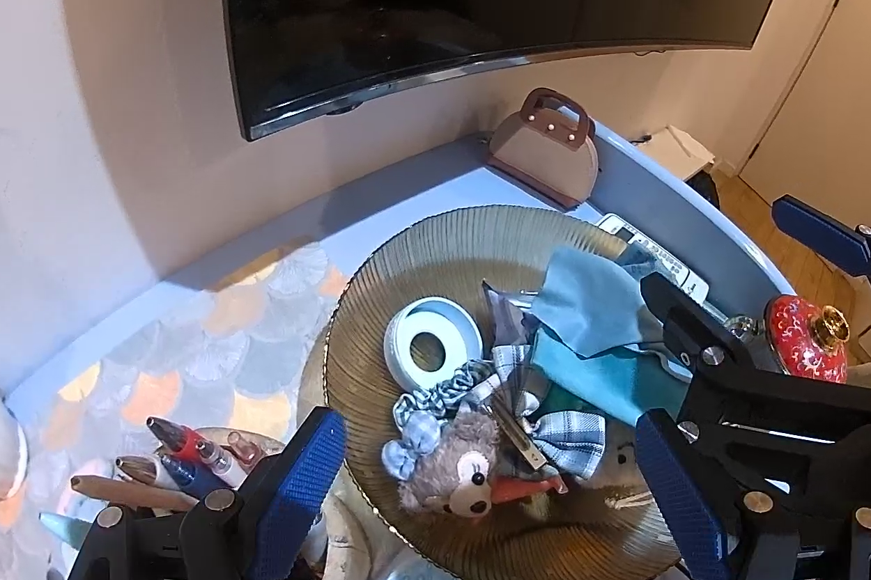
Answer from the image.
<question>Tapping the light blue cloth @ [623, 383] on its left edge sends it which way, away from the centre or toward the centre of the image?</question>
<answer>Away from the centre</answer>
<question>Suppose the lens faces south horizontally: is the light blue cloth @ [623, 383] more to the east or west of the image centre?</question>
<answer>West</answer>
